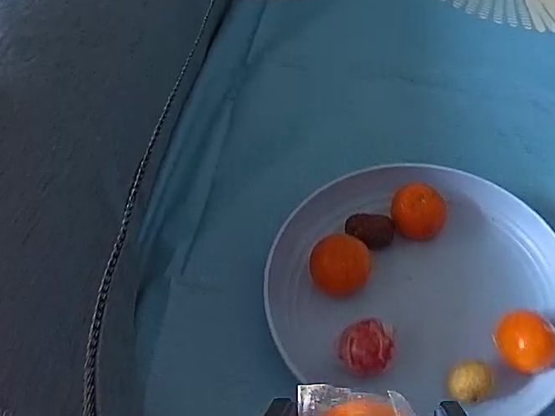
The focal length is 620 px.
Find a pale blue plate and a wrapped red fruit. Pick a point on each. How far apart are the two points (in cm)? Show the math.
Pale blue plate: at (456, 283), depth ~ 40.1 cm
Wrapped red fruit: at (365, 348), depth ~ 34.5 cm
Gap in the image plane ~ 6.8 cm
Depth gap = 40.1 - 34.5 = 5.6 cm
Total distance = sqrt(gap in the image plane**2 + depth gap**2) = sqrt(6.8**2 + 5.6**2) = 8.8 cm
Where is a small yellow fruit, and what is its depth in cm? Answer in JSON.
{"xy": [468, 378], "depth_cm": 34.3}
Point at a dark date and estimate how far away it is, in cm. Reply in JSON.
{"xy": [369, 230], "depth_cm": 40.4}
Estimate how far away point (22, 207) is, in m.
0.26
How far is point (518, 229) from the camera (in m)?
0.42
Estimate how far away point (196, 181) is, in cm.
43.5
